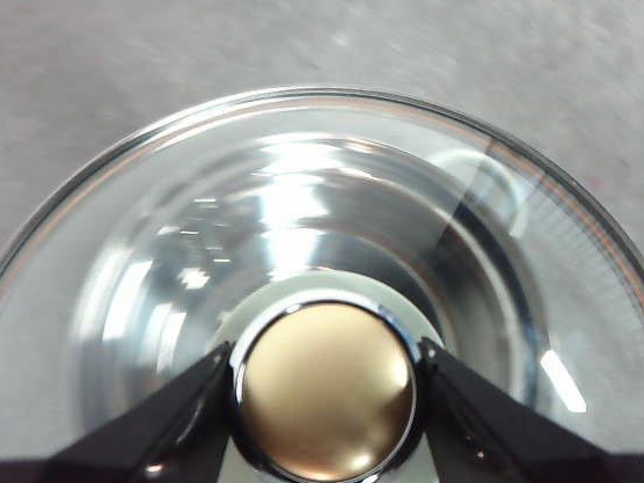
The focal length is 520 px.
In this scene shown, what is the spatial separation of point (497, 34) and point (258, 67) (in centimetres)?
24.0

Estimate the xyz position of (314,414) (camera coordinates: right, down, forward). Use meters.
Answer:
(-0.002, 0.035, 0.106)

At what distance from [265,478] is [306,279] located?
43 millimetres

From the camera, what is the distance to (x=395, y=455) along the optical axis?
0.11 meters

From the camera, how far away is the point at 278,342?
111mm

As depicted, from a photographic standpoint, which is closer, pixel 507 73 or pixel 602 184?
pixel 602 184

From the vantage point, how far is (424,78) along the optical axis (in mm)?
502

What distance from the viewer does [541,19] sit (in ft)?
1.77

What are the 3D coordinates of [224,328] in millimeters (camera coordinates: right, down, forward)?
(-23, 21, 126)

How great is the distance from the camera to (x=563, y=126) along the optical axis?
1.619ft

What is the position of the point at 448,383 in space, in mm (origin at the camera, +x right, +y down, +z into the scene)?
(25, 28, 103)

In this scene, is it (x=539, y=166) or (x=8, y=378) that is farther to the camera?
(x=8, y=378)

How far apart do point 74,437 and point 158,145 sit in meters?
0.11

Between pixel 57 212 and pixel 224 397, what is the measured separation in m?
0.10

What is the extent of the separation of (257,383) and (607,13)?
600 mm

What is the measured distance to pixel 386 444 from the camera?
106 millimetres

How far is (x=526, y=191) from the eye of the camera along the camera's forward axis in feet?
0.67

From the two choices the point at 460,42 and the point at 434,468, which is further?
the point at 460,42

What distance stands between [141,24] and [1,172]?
185 millimetres

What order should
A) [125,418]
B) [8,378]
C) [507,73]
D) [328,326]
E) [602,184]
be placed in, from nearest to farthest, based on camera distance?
[125,418] → [328,326] → [8,378] → [602,184] → [507,73]

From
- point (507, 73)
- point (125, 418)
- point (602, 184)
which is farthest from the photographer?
point (507, 73)

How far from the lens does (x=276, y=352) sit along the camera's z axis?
4.34 inches

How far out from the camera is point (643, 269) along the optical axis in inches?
6.69
